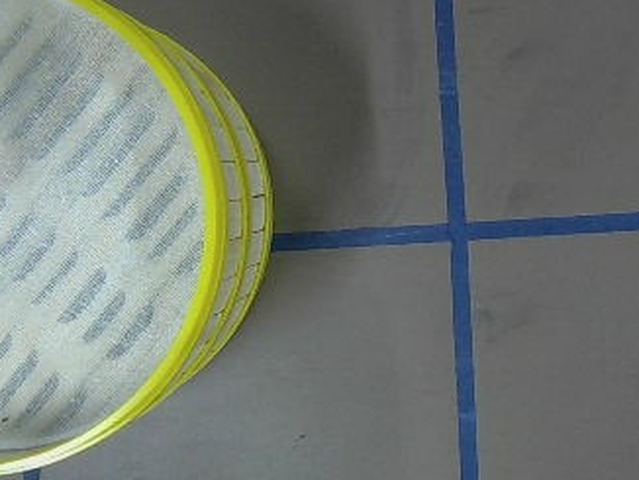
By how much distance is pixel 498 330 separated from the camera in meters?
0.499

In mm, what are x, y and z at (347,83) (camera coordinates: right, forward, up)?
(16, 498, 86)

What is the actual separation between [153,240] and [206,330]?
0.053 m

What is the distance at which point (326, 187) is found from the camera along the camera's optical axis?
1.652 ft

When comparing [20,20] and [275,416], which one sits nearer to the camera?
[20,20]

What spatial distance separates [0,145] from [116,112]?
0.055m

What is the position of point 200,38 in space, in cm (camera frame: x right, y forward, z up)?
(-6.4, 50.5, 11.1)

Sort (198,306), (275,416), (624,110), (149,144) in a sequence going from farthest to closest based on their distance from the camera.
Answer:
(275,416), (624,110), (149,144), (198,306)

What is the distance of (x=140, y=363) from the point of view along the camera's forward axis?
0.429 m

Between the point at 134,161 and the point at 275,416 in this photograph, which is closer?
the point at 134,161

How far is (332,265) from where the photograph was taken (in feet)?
1.662

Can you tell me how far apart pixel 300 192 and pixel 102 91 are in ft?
0.418

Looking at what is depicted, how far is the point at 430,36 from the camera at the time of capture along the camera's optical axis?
0.491 metres

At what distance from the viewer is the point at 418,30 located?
0.491 m

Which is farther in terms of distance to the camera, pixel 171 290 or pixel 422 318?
pixel 422 318

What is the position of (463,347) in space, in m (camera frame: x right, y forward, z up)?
(0.080, 0.502, -0.060)

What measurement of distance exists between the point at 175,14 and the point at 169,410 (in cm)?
21.9

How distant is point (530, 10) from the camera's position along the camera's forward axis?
48.4cm

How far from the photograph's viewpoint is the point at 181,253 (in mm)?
423

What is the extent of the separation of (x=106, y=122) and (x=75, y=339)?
101mm

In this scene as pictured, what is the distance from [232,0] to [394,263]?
0.169 m

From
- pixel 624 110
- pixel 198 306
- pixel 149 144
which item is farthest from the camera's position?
pixel 624 110

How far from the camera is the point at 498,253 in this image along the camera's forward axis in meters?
0.496
